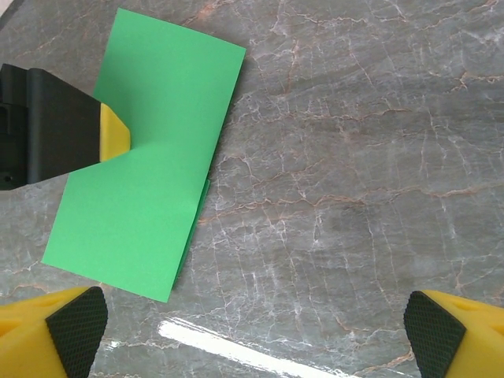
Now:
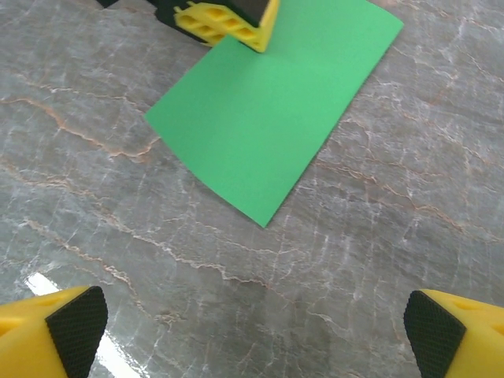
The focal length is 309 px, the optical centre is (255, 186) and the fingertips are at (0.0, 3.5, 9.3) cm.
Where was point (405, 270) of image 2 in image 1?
[328, 268]
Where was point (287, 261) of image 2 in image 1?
[234, 310]
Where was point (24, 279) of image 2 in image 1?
out of view
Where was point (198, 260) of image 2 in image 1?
[175, 341]
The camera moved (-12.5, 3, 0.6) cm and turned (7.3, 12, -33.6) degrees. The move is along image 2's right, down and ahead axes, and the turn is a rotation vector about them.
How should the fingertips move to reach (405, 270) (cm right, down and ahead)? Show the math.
Match in image 1: (328, 268)
Lens distortion: small
Corrected for the turn = (328, 268) rotated by (-7.3, -12, 33.6) degrees = (197, 318)
Shift in x = 197 - 405 = -208 px
Pixels from centre = 197 - 255 = -58 px
Depth = (focal length * move right - pixels from centre * move ahead) / shift = (309 * (-12.5) - (-58) * 0.6) / (-208) = (-3862.5 - (-34.8)) / (-208) = -3827.7 / (-208) = 18.4 cm
Right of the camera = (x - centre x) * depth / focal length = (405 - 255) * 18.4 / 309 = 8.9 cm
Down from the camera = (y - centre y) * depth / focal length = (270 - 186) * 18.4 / 309 = 5.0 cm
Offset = (right, down, depth) - fingertips = (8.9, 5.0, 18.4) - (0.0, 3.5, 9.3) = (8.9, 1.5, 9.1) cm
Is that point where the fingertips would close? no
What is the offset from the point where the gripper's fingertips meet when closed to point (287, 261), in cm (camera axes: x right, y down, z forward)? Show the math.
Match in image 1: (234, 310)
Lens distortion: small
Corrected for the turn = (234, 310) rotated by (-7.3, -12, 33.6) degrees = (81, 309)
Shift in x = 81 - 287 = -206 px
Pixels from centre = 81 - 255 = -174 px
Depth = (focal length * move right - pixels from centre * move ahead) / shift = (309 * (-12.5) - (-174) * 0.6) / (-206) = (-3862.5 - (-104.4)) / (-206) = -3758.1 / (-206) = 18.2 cm
Right of the camera = (x - centre x) * depth / focal length = (287 - 255) * 18.2 / 309 = 1.9 cm
Down from the camera = (y - centre y) * depth / focal length = (261 - 186) * 18.2 / 309 = 4.4 cm
Offset = (right, down, depth) - fingertips = (1.9, 4.4, 18.2) - (0.0, 3.5, 9.3) = (1.9, 0.9, 8.9) cm
Is that point where the fingertips would close? no
